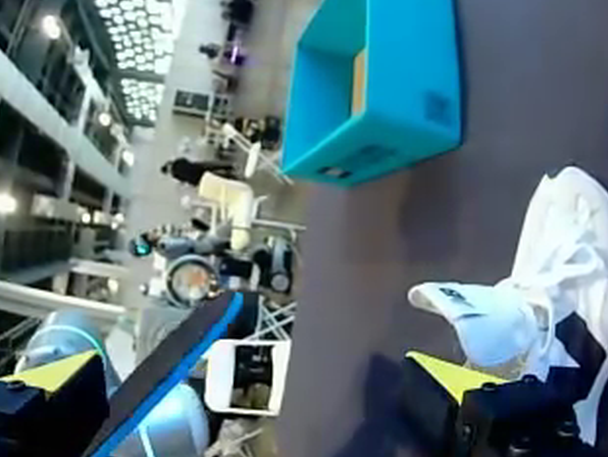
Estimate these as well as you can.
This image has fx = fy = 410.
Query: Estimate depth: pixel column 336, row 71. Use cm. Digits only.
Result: 84.7
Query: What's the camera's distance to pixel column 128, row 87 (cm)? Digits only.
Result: 663.9
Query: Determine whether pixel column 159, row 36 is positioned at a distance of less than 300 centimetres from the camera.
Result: nope
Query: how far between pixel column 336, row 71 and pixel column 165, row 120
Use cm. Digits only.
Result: 624.6
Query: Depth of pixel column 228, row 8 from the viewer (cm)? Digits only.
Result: 606.7
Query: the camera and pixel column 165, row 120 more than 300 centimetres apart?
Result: yep
